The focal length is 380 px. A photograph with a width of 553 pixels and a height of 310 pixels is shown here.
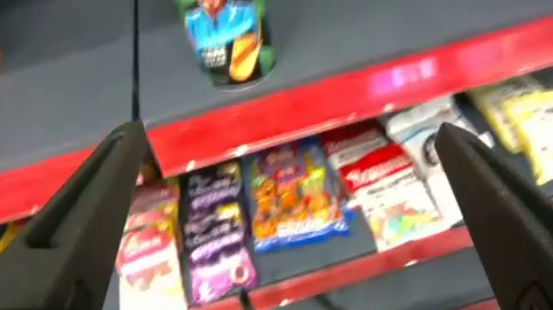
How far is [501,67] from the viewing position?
30.9 centimetres

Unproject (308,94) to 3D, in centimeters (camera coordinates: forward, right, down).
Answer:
(27.9, 2.3, -4.5)

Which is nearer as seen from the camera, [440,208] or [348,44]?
[348,44]

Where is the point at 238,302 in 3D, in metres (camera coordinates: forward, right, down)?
(0.605, -0.063, 0.238)

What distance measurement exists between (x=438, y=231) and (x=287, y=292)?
26.2 cm

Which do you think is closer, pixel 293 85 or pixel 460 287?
pixel 293 85

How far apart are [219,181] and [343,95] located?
17.63 inches

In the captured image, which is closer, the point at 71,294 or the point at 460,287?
the point at 71,294

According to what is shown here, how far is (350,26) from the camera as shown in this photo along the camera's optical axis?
32.2 centimetres

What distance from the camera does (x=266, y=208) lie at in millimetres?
649

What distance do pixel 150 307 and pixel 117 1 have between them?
452 mm

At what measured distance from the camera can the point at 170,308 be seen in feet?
1.920

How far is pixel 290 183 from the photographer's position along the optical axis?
66.9 cm

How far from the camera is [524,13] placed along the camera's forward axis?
30.3 centimetres

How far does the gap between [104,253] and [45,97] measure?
29.1cm

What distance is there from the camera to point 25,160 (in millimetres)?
277

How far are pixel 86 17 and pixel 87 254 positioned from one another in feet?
1.291

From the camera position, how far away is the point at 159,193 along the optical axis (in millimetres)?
681

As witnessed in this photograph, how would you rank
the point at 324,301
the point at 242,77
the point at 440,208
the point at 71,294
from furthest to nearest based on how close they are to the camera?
the point at 324,301
the point at 440,208
the point at 242,77
the point at 71,294

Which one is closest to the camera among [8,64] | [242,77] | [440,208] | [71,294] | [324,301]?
[71,294]

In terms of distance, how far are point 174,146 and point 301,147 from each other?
0.447 meters

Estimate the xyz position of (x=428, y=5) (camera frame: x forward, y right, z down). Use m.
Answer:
(0.328, 0.131, -0.130)

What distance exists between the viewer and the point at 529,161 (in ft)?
2.314
